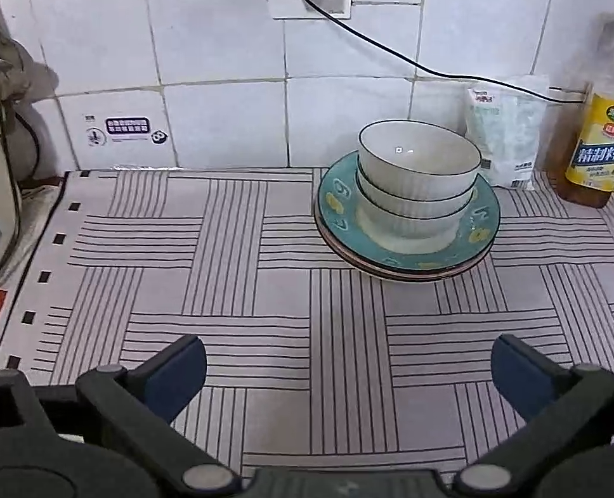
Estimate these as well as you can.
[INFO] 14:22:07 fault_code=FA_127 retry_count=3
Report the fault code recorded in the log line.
The fault code is FA_127.
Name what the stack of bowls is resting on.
A teal-rimmed plate
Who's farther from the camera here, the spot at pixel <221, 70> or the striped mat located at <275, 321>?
The spot at pixel <221, 70>.
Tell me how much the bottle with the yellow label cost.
I can't tell what the bottle cost from a photo.
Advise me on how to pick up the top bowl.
Grip it gently by the rim and lift it straight up so it doesn't knock the bowls beneath it.
